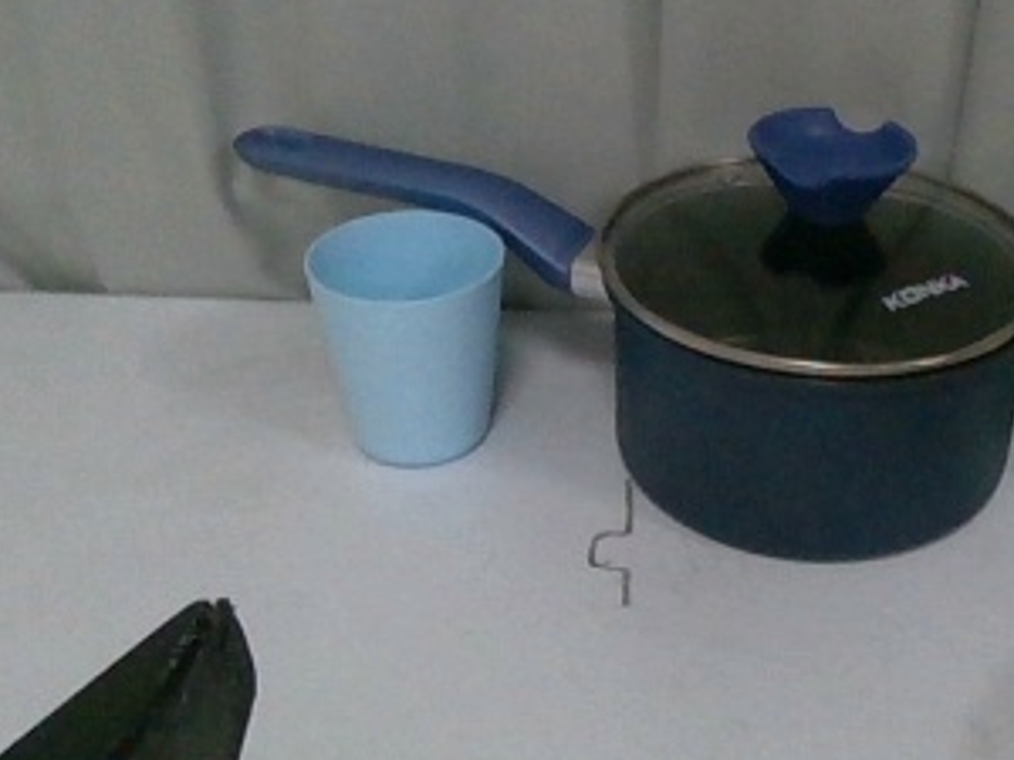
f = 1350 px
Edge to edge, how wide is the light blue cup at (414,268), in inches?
2.5in
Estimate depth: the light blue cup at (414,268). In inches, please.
22.1in
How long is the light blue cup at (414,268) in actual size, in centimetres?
10.4cm
